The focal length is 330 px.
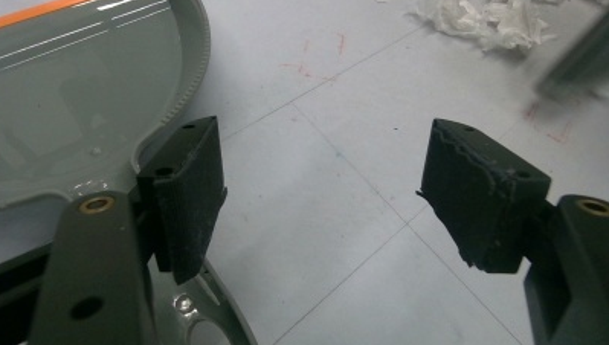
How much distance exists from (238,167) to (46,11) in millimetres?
158

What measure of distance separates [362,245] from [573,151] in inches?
5.81

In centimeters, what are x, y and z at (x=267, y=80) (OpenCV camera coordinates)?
(-2.2, -5.5, 19.8)

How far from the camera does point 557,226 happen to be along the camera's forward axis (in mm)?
68

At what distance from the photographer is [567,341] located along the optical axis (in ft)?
0.188

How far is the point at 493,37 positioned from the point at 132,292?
0.268m

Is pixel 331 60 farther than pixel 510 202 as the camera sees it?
Yes

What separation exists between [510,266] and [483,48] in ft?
0.658

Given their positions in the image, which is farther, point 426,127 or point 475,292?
point 426,127

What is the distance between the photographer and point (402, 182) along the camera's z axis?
17.6 centimetres

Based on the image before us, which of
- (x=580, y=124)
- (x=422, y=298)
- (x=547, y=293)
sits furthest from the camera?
(x=580, y=124)

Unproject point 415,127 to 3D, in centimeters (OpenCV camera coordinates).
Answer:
(6.5, -2.6, 19.4)

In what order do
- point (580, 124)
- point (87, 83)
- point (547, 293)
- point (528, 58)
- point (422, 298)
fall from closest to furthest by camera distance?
point (547, 293) < point (422, 298) < point (87, 83) < point (580, 124) < point (528, 58)

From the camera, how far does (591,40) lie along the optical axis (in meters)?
0.173

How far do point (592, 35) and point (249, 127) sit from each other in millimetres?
187

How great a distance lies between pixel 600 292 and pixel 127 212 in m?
0.089

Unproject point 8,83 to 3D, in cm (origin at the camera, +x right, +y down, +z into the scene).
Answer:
(-15.8, -4.8, 17.5)

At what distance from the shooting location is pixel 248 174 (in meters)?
0.169

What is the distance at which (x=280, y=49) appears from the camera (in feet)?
0.694

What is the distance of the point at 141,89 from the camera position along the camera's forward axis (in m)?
0.183

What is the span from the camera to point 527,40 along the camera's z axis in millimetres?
225

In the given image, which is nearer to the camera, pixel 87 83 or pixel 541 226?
pixel 541 226

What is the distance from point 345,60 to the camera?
0.698ft
